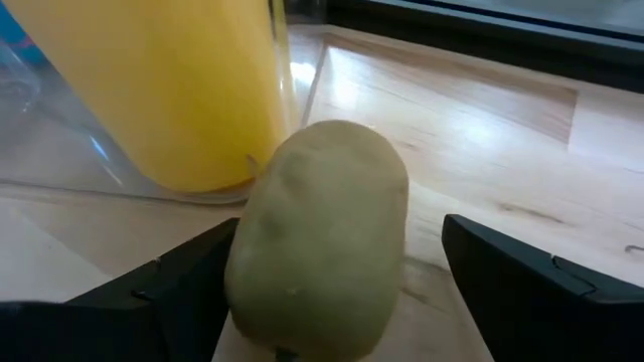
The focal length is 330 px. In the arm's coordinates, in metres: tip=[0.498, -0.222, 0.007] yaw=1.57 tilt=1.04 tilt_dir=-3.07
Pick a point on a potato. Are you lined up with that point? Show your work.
Potato: at (321, 236)
Going straight down, the gripper lands at: (352, 236)
Offset right in the image ≈ -0.007 m
Offset up in the image ≈ -0.016 m
Image right, in the arm's axes = (cos(yaw), sin(yaw)) = (cos(1.57), sin(1.57)) = (0.001, 1.000)
Image up, in the arm's axes = (-sin(yaw), cos(yaw)) = (-1.000, 0.001)
Move = offset right · image right + offset up · image up = -0.007 · (0.001, 1.000) + (-0.016) · (-1.000, 0.001) = (0.016, -0.007) m
Target = tip + move = (0.498, -0.222) + (0.016, -0.007) = (0.514, -0.229) m
Length of the move = √(0.016² + (-0.007)²) = 0.017 m
Lined up (within 0.02 m)? 0.017 < 0.02, so yes
